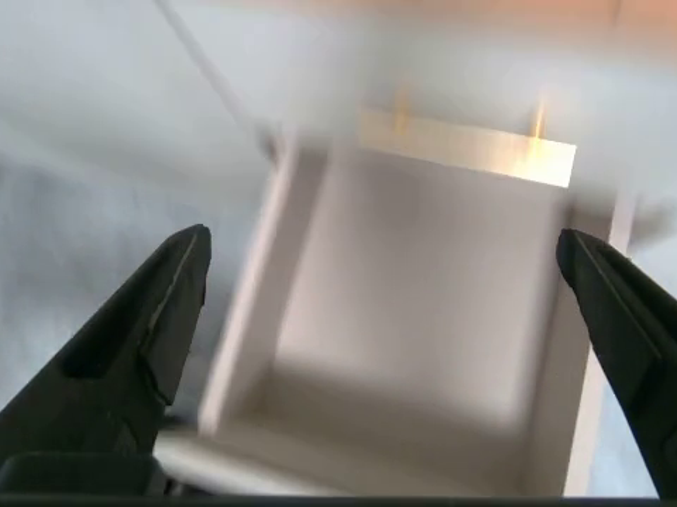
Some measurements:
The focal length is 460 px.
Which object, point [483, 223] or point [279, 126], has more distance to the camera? Point [483, 223].
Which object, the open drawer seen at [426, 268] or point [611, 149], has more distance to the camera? The open drawer seen at [426, 268].
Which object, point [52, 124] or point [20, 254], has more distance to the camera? Point [20, 254].
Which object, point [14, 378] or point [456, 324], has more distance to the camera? Point [14, 378].
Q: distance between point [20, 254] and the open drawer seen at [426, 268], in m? 0.987 m.
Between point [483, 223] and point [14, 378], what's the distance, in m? 1.075 m.
